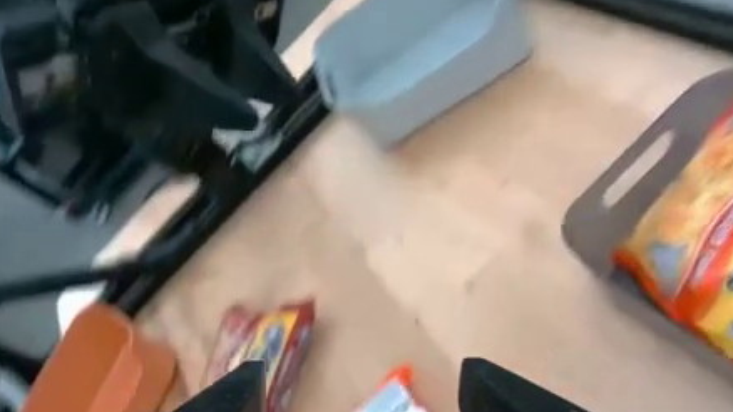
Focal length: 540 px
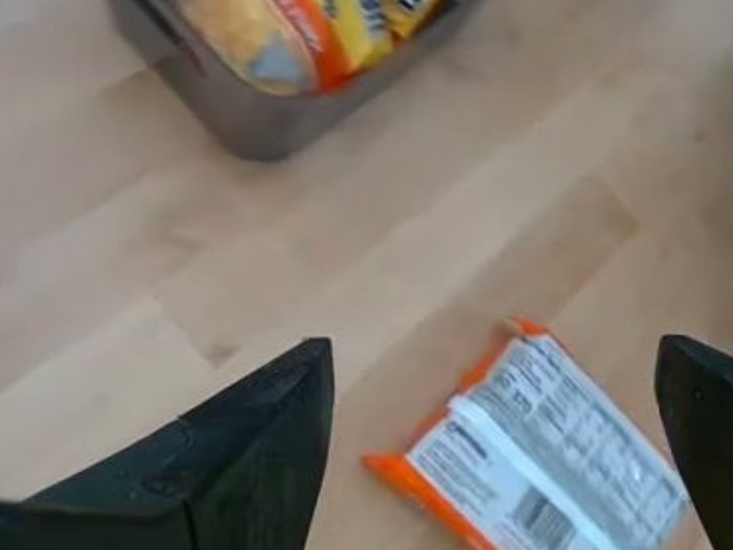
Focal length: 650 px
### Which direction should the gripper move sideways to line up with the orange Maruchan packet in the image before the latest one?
right

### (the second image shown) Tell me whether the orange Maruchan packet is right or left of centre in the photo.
right

